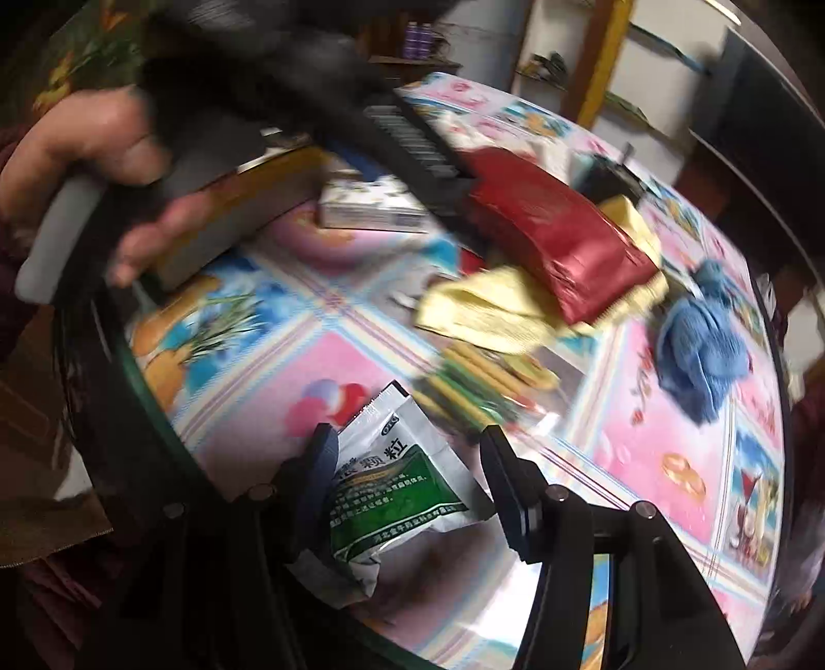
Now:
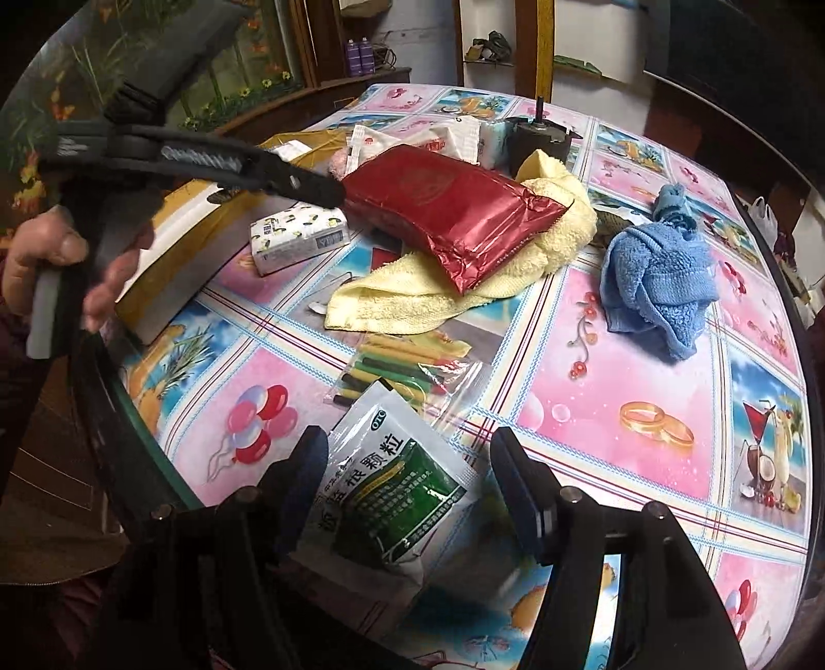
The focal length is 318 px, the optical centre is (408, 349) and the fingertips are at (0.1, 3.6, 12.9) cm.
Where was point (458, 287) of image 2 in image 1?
[567, 318]
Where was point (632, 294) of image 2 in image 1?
[688, 359]
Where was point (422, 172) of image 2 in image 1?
[534, 188]
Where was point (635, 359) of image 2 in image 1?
[675, 416]
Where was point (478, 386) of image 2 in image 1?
[563, 419]
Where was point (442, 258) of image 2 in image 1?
[556, 284]
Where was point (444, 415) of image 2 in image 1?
[535, 444]
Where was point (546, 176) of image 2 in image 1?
[633, 227]
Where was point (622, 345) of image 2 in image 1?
[668, 401]
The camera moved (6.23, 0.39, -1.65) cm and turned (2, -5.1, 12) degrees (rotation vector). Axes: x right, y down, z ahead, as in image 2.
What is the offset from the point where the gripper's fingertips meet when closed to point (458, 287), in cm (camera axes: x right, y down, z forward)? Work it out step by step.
Match in image 1: (567, 318)
Lens distortion: too large to triangulate
Estimated depth ≈ 15.8 cm
Right of the camera = (x − centre x) × depth / focal length = (458 − 408) × 15.8 / 318 = 2.5 cm
Down from the camera = (y − centre y) × depth / focal length = (287 − 349) × 15.8 / 318 = -3.1 cm
From the fingertips = (right, down, depth) − fingertips = (2.5, -3.1, 15.8) − (0.1, 3.6, 12.9) = (2.4, -6.7, 2.9) cm
Is that point where the fingertips would close? no
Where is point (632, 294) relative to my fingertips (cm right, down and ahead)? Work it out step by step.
Match in image 1: (688, 359)
Lens distortion: too large to triangulate
Estimated depth ≈ 14.4 cm
Right of the camera ≈ 12.5 cm
Down from the camera ≈ -3.1 cm
From the fingertips = (right, down, depth) − fingertips = (12.5, -3.1, 14.4) − (0.1, 3.6, 12.9) = (12.4, -6.7, 1.5) cm
Is that point where the fingertips would close? no
